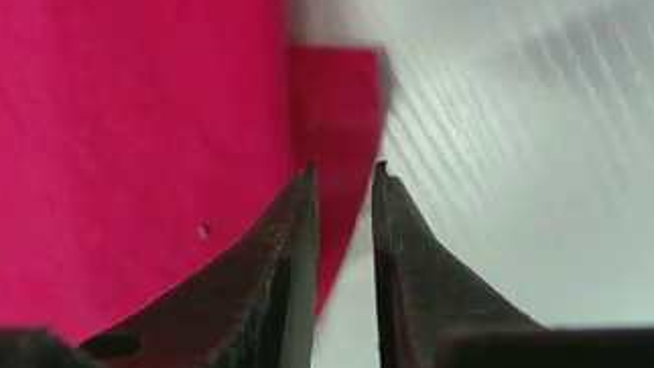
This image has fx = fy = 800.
(1) Would the gripper still be short of the pink cloth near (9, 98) after advancing 0.05 m in the direction it points?
Solution: Yes
(2) Which direction and how far sideways to align the fingertips with the pink cloth in m?
Solution: Left 0.097 m
